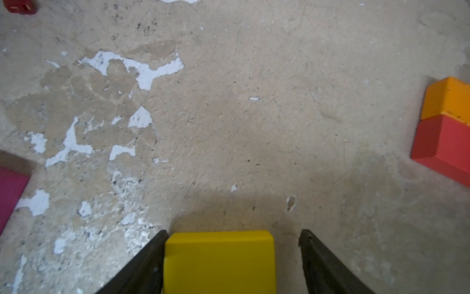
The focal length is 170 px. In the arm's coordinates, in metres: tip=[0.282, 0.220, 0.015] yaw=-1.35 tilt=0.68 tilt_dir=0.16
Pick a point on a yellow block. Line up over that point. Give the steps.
Yellow block: at (220, 262)
Spot straight below the gripper: (232, 240)
Gap right in the image: about -0.007 m
Gap up in the image: about -0.006 m
Image right, in the arm's axes = (cos(yaw), sin(yaw)) = (cos(-1.35), sin(-1.35)) = (0.219, -0.976)
Image up, in the arm's axes = (-sin(yaw), cos(yaw)) = (0.976, 0.219)
Move = gap right * image right + gap up * image up = -0.007 * (0.219, -0.976) + (-0.006) * (0.976, 0.219) = (-0.007, 0.006) m
Target = tip + move = (0.282, 0.220) + (-0.007, 0.006) = (0.275, 0.226) m
Length of the move = sqrt((-0.007)^2 + 0.006^2) = 0.009 m
Already lined up (within 0.02 m)? 0.009 < 0.02, so yes
